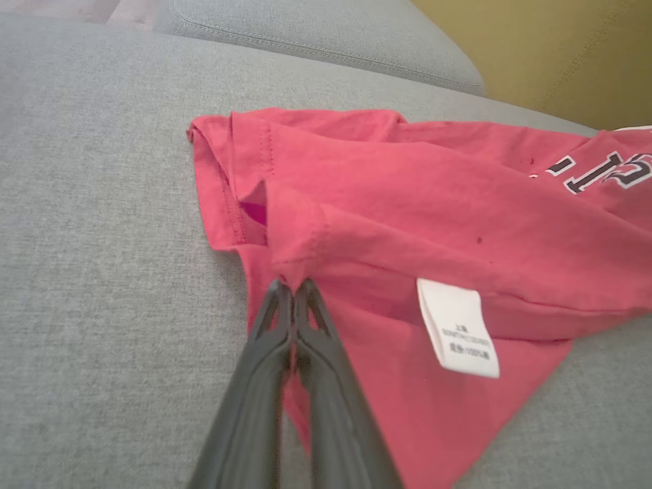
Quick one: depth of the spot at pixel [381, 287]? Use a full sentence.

In camera coordinates, the spot at pixel [381, 287] has a depth of 13.5cm.

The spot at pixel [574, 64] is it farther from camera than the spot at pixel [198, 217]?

Yes

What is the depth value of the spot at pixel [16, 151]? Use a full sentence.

Along the camera's viewing axis, the spot at pixel [16, 151] is 14.1cm out.

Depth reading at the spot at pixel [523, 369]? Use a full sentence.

The distance between the lens and the spot at pixel [523, 369] is 15.0cm.

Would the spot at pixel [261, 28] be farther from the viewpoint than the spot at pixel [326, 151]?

Yes

